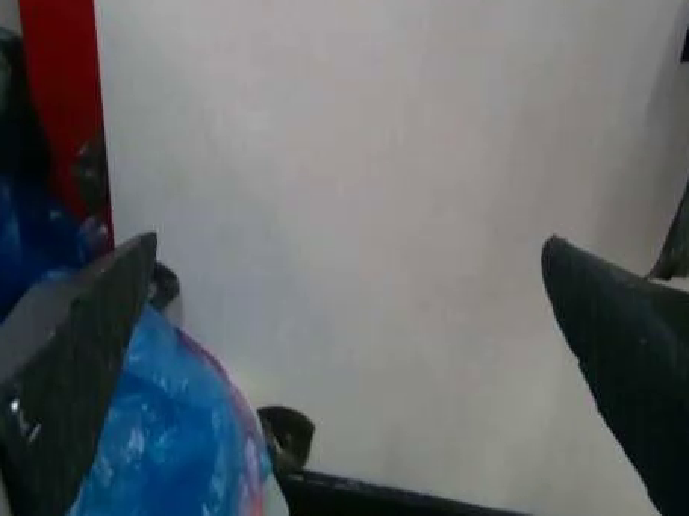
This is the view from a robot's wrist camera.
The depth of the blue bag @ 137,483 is 13 in.
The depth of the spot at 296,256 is 17 in.
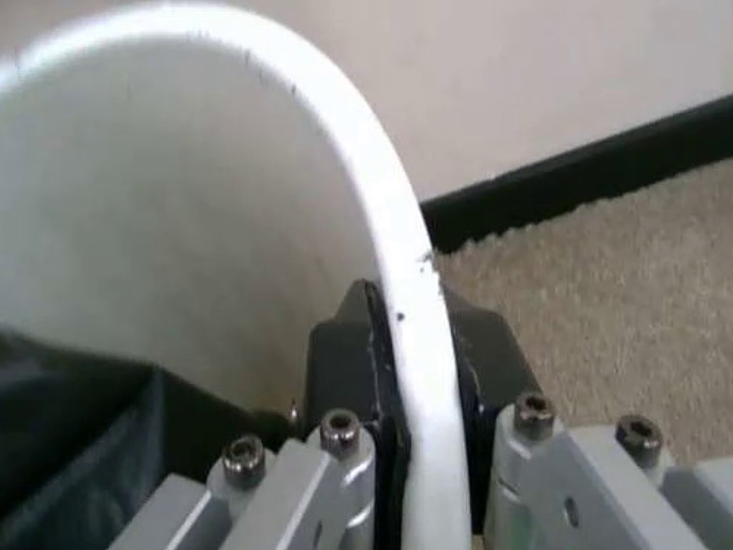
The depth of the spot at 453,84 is 15 in.
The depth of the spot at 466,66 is 15 in.
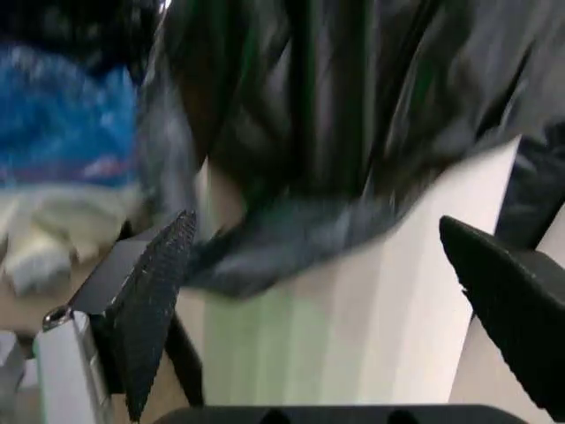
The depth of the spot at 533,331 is 3 in.
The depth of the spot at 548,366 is 3 in.
